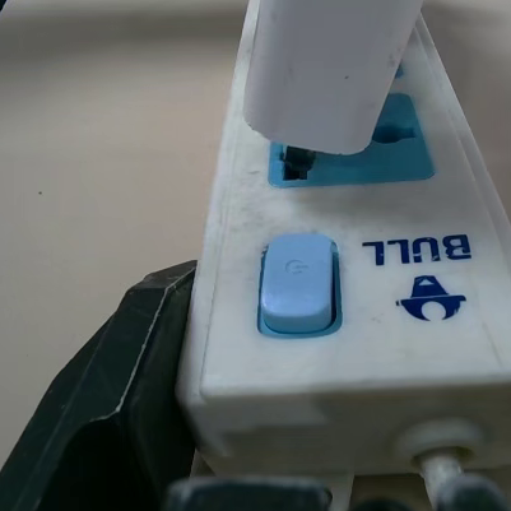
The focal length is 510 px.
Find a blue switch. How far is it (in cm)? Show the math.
Location: (300, 287)
Edges: (260, 284), (338, 284)
Span in the image = 338 - 260 = 78 px
True span: about 1.2 cm
Distance from the camera = focal length * true span / span in the image = 510 * 1.2 / 78 = 7.8 cm
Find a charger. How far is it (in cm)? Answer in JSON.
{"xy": [343, 22], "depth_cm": 6.9}
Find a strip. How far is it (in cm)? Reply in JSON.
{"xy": [375, 334], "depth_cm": 7.2}
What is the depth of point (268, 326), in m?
0.07
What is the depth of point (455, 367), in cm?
6.7
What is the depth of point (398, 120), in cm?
10.7
